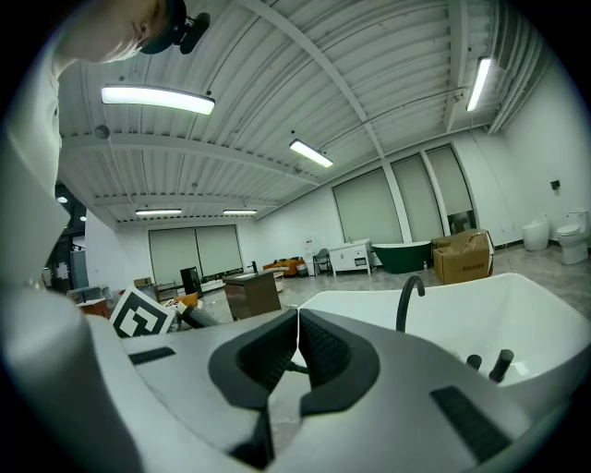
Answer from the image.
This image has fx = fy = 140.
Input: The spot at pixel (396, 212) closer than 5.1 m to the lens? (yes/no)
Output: yes
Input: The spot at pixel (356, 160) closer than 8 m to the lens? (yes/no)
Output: yes
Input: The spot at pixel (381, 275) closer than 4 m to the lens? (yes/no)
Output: yes
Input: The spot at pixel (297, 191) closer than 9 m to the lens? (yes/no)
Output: yes
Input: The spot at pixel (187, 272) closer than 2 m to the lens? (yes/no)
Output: no
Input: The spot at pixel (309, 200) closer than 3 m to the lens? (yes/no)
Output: no
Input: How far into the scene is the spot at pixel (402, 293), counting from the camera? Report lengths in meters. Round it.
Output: around 0.3 m
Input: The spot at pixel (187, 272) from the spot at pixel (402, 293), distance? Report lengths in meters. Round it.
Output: around 5.0 m
